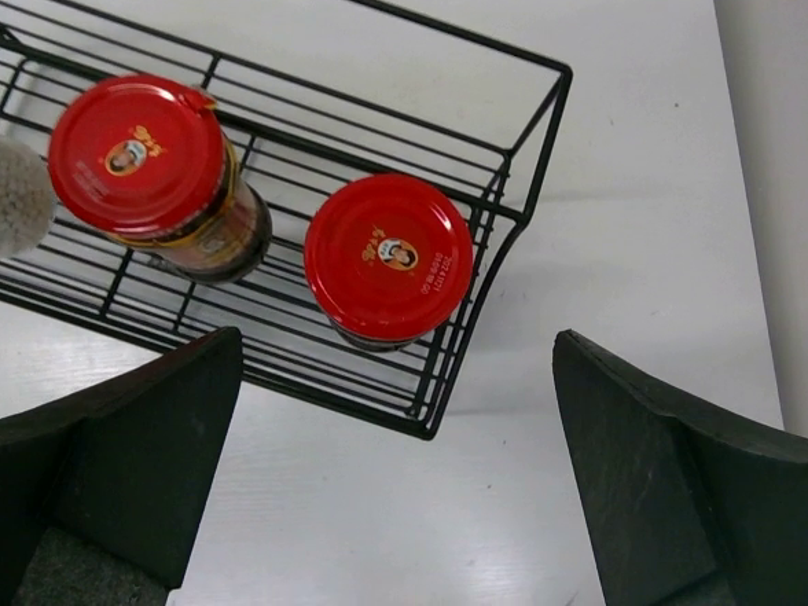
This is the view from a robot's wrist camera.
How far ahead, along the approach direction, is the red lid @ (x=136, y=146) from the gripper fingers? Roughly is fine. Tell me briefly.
About 3 in along the axis.

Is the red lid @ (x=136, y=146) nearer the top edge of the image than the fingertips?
Yes.

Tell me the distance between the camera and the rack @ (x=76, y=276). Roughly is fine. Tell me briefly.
Depth: 18 in.

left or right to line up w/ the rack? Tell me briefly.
The answer is left.

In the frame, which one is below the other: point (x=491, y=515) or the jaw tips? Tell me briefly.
Point (x=491, y=515) appears below the jaw tips in the frame.

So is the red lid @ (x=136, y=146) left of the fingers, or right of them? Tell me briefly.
Left, I think.

